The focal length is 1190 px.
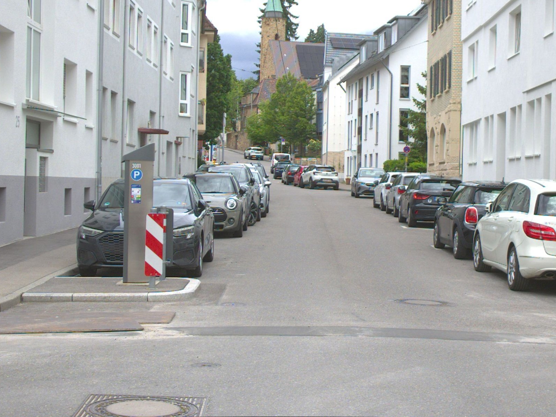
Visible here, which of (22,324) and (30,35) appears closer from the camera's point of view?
(22,324)

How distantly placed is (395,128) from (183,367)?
228 feet

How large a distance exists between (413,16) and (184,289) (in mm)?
65367

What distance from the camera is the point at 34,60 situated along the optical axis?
841 inches

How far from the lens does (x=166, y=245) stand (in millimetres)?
14383

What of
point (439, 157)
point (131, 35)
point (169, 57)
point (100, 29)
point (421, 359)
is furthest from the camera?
point (439, 157)

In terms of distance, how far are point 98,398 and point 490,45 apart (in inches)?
1437

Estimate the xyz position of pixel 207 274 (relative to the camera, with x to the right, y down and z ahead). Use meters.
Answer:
(-1.02, 0.95, 17.16)

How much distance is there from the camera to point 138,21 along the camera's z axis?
111 feet

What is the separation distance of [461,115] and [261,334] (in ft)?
137

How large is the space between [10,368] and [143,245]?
581cm

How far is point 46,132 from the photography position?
78.3 ft

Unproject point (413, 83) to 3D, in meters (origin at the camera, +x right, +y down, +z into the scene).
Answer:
(8.74, -7.98, 76.65)

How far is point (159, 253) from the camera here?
1435cm

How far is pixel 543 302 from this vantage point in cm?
1542

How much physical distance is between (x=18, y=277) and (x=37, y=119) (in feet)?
20.9

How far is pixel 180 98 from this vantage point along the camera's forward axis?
150 ft

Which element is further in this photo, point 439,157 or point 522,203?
point 439,157

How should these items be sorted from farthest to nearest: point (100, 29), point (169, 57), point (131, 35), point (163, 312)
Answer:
point (169, 57) → point (131, 35) → point (100, 29) → point (163, 312)

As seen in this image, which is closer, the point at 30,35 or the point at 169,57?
the point at 30,35

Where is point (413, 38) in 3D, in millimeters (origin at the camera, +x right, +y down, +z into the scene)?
(8660, -10780, 76168)

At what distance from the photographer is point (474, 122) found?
45823 mm

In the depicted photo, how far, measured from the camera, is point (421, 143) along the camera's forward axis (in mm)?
73198
